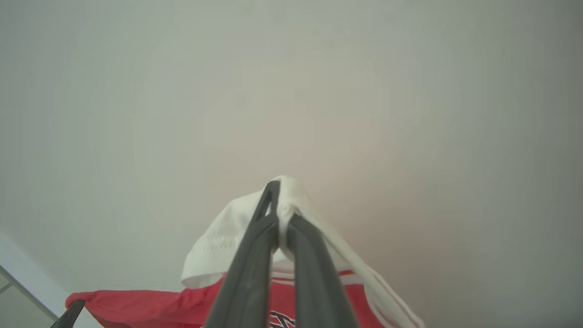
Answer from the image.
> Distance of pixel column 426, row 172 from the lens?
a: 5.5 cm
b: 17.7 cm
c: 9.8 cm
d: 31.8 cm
d: 31.8 cm
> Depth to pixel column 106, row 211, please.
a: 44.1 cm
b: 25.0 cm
a: 44.1 cm
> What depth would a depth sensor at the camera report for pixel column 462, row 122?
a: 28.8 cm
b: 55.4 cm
a: 28.8 cm
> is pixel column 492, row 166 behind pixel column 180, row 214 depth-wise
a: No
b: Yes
a: No
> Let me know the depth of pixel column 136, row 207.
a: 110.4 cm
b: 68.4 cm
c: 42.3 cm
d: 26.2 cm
c: 42.3 cm
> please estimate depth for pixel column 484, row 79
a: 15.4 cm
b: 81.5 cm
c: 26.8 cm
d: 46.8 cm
c: 26.8 cm
